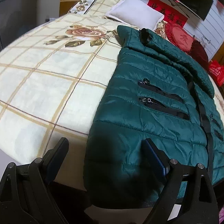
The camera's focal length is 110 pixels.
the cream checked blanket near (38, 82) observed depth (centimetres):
15.4
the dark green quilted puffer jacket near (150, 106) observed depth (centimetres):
15.2
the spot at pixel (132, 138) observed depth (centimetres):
11.6
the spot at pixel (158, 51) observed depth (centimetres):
25.0
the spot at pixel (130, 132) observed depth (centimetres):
11.9
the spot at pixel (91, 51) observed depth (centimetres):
23.8
